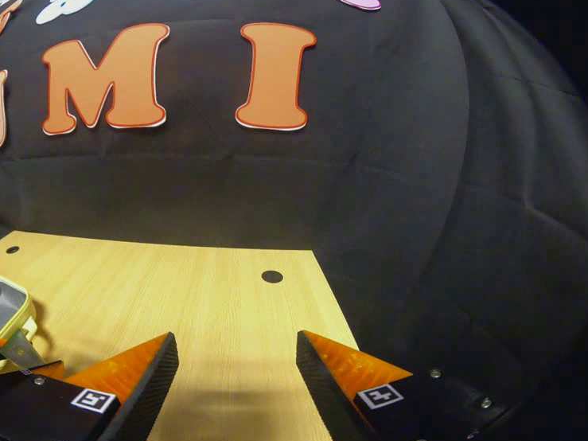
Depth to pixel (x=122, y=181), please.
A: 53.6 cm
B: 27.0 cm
A
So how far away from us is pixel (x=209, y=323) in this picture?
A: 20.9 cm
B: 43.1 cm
B
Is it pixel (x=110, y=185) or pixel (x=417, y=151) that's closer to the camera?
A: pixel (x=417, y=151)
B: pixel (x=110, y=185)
B
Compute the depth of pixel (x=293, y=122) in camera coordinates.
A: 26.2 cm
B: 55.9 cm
B
